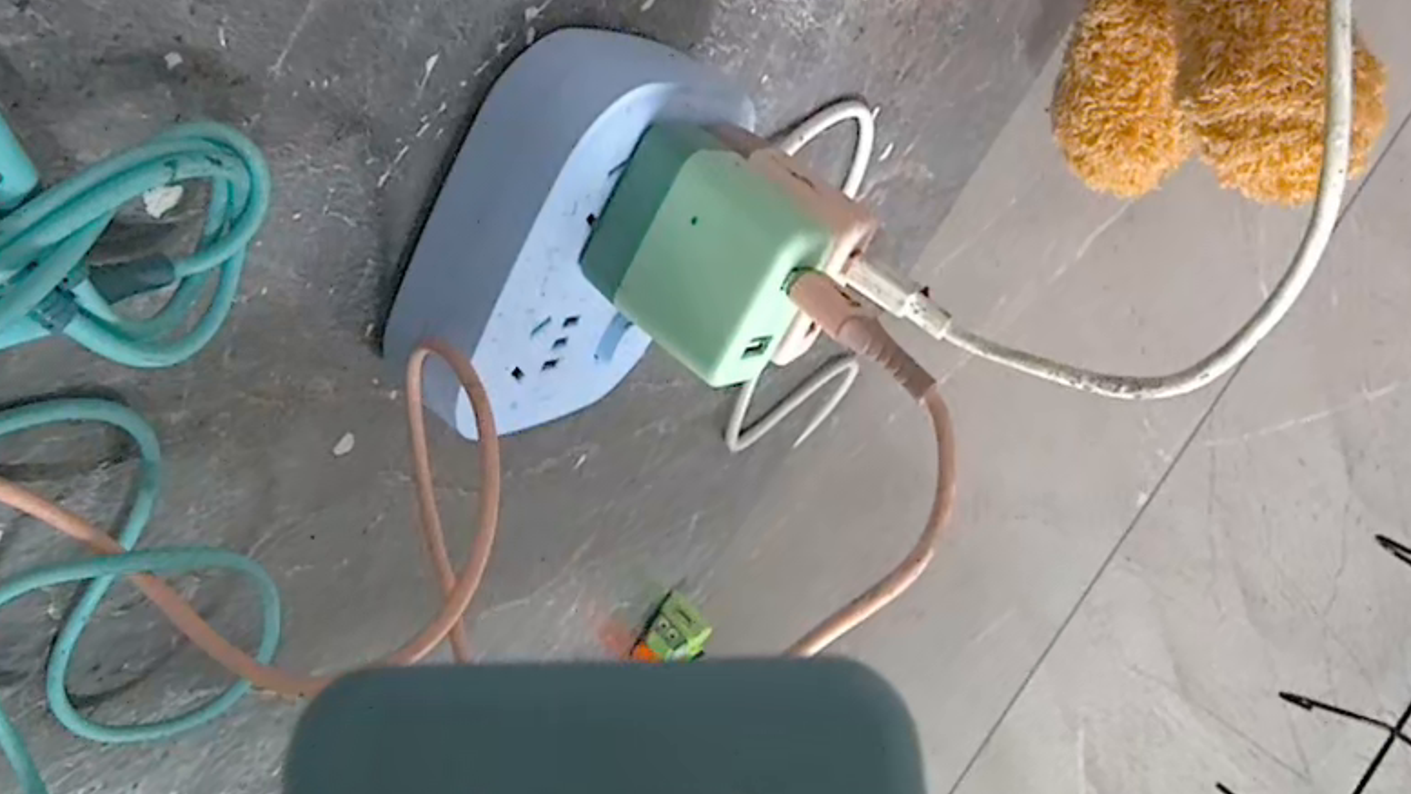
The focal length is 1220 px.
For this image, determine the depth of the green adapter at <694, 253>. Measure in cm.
approximately 27.3 cm

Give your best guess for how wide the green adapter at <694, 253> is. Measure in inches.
approximately 1.9 in

